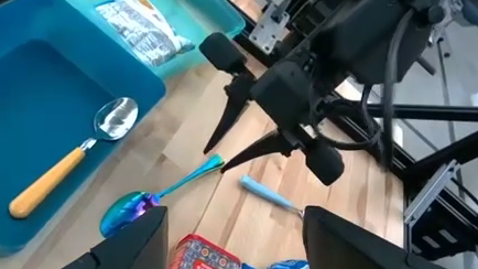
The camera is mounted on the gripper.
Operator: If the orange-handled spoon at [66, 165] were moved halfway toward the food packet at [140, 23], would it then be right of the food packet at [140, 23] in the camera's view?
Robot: no
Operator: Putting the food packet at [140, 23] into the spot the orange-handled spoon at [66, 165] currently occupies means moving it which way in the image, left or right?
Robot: left
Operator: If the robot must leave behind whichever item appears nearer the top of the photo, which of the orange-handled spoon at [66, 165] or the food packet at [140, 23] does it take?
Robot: the orange-handled spoon
